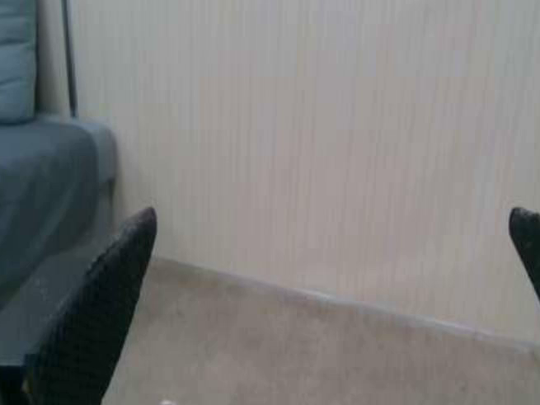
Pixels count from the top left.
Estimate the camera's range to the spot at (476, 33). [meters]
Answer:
0.794 m
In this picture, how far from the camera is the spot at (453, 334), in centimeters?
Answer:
97.4 cm
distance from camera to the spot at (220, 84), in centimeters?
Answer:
101.5 cm
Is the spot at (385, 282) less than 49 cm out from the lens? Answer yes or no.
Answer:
no
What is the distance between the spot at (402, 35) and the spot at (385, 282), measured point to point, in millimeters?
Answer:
449 mm
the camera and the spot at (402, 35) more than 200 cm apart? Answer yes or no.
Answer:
no
